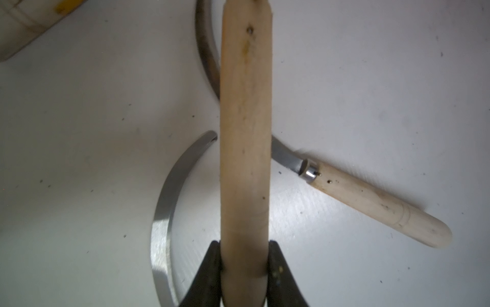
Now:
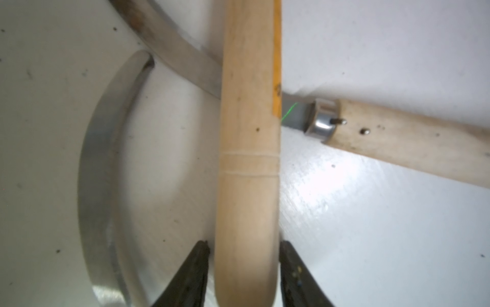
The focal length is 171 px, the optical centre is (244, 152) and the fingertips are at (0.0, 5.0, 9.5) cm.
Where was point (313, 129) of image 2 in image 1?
[304, 175]
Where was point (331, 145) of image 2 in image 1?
[312, 185]
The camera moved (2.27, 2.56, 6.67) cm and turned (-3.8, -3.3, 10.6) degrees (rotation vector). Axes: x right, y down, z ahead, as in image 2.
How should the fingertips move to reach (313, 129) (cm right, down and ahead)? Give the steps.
Same point in image 1: (304, 175)
Lens distortion: small, but non-square pixels can throw off triangulation
Estimated depth ≈ 7.6 cm
Right of the camera = (x − centre x) × depth ÷ focal length = (313 − 244) × 7.6 ÷ 171 = 3.1 cm
Down from the camera = (y − centre y) × depth ÷ focal length = (129 − 152) × 7.6 ÷ 171 = -1.0 cm
Offset = (right, down, depth) − fingertips = (3.1, -1.0, 7.6) − (0.0, 5.0, 9.5) = (3.1, -6.0, -1.9) cm
Is that point where the fingertips would close? no
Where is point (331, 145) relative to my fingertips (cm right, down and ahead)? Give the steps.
Same point in image 1: (312, 185)
Lens distortion: small, but non-square pixels can throw off triangulation
Estimated depth ≈ 7.7 cm
Right of the camera = (x − centre x) × depth ÷ focal length = (331 − 244) × 7.7 ÷ 171 = 3.9 cm
Down from the camera = (y − centre y) × depth ÷ focal length = (145 − 152) × 7.7 ÷ 171 = -0.3 cm
Offset = (right, down, depth) − fingertips = (3.9, -0.3, 7.7) − (0.0, 5.0, 9.5) = (3.9, -5.3, -1.8) cm
Is that point where the fingertips would close? no
